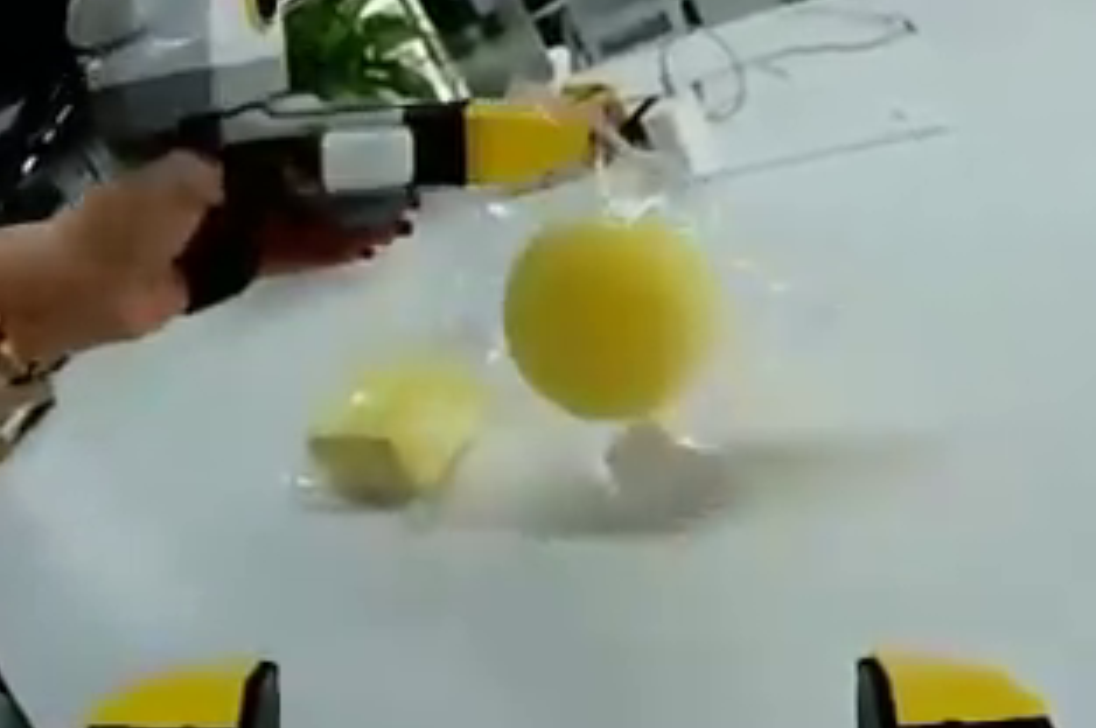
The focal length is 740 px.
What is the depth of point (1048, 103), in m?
0.407
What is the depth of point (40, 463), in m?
0.896
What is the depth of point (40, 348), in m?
0.238
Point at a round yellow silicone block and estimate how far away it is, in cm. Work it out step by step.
Position in the image: (611, 302)
Opposite edges: (505, 318), (716, 318)
Span in pixels = 716 - 505 = 211 px
Real span ≈ 8.0 cm
Depth = focal length * real span / span in pixels = 740 * 8.0 / 211 = 28.1 cm
